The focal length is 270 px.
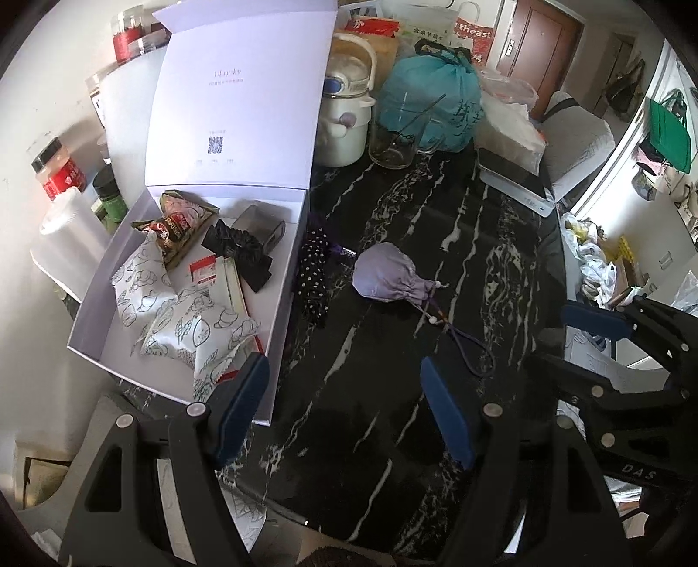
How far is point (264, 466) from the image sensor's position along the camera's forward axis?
7.79 inches

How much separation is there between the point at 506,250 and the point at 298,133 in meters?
0.348

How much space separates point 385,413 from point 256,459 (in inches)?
5.12

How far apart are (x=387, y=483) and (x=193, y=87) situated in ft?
1.615

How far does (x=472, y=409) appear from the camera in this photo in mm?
76

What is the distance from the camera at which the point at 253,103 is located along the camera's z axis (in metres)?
0.245

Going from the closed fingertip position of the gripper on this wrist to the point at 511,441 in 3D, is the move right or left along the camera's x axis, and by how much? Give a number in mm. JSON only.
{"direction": "right", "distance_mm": 48}

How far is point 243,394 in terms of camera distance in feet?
0.294

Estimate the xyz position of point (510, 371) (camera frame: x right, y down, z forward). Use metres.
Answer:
(0.195, 0.102, 0.269)

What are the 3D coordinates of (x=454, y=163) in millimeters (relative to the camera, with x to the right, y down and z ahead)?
(216, -249, 474)

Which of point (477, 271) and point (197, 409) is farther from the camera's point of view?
point (477, 271)

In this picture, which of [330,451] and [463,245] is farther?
[463,245]

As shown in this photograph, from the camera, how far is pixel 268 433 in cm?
21.5

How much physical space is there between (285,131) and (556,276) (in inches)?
19.06

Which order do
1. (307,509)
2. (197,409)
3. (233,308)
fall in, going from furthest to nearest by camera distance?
(233,308), (307,509), (197,409)

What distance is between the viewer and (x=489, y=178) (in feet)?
1.448

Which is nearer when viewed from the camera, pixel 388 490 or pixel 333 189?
pixel 388 490

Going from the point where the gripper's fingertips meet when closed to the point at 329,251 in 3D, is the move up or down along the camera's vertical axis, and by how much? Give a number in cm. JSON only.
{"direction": "up", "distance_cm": 7.6}

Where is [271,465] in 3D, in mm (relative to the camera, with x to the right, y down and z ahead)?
(-70, 164, 199)

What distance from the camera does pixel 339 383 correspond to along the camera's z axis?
0.804 ft

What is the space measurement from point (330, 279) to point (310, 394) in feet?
0.413

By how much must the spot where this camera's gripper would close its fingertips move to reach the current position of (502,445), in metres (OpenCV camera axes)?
(0.044, 0.011, -0.073)

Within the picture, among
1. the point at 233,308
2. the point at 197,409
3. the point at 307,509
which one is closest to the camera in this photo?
the point at 197,409

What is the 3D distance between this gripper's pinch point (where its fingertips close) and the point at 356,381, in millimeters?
129

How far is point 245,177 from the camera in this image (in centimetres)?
29.3

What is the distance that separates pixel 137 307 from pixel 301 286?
0.189m

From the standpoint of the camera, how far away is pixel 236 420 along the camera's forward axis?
0.081 m
